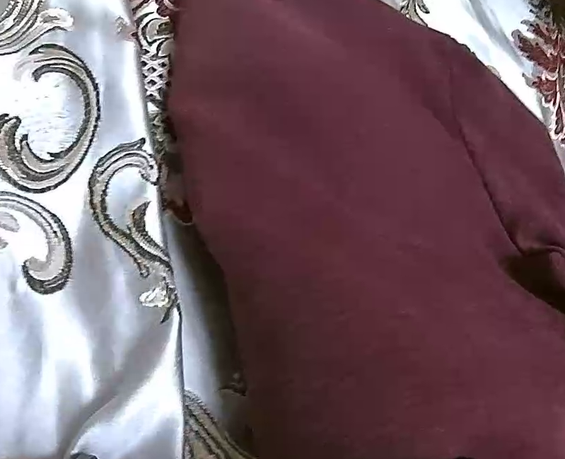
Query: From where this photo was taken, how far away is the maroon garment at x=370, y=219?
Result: 21.3 cm
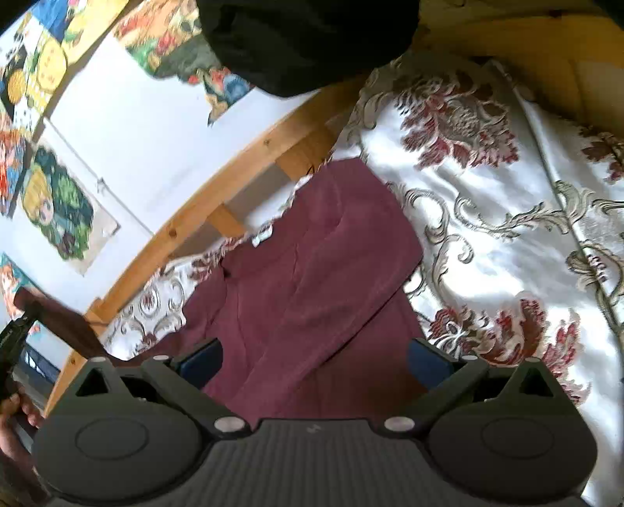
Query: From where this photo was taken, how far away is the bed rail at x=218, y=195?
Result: 54.2 cm
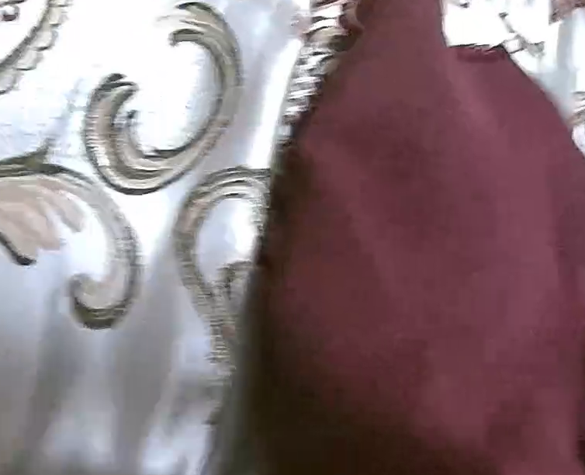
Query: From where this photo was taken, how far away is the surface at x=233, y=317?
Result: 17.5 cm
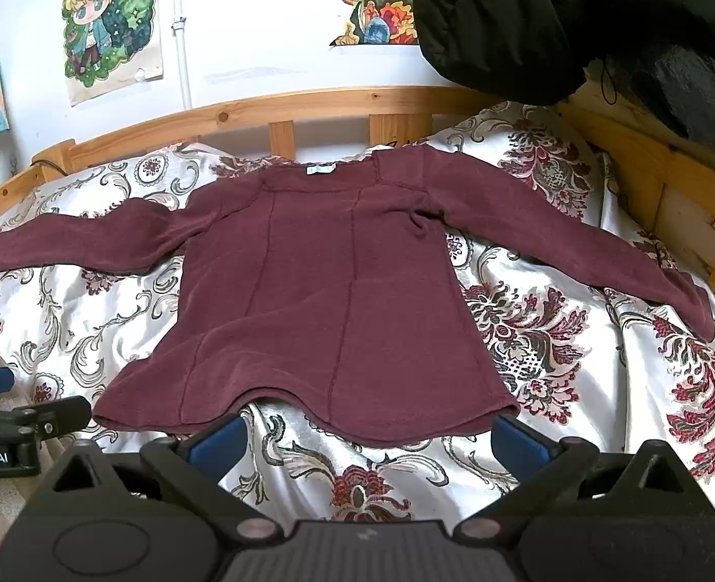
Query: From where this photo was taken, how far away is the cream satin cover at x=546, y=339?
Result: 32.4 cm
